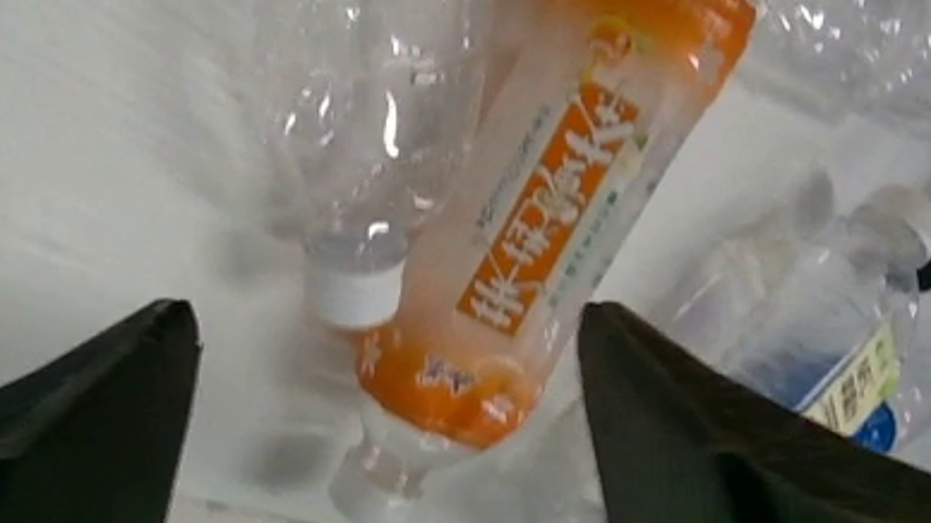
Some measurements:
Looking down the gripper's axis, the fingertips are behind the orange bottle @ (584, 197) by 11 cm.
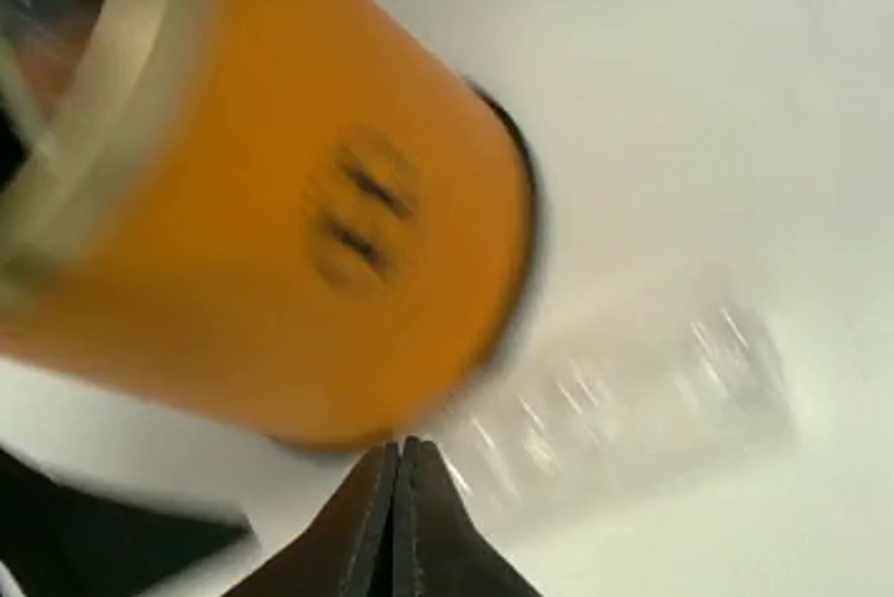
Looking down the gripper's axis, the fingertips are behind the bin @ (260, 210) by 19 cm.
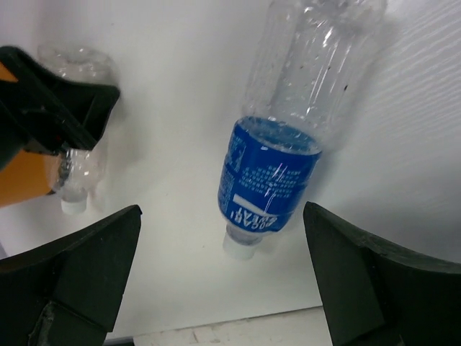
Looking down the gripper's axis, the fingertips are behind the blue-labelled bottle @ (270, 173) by 4 cm.
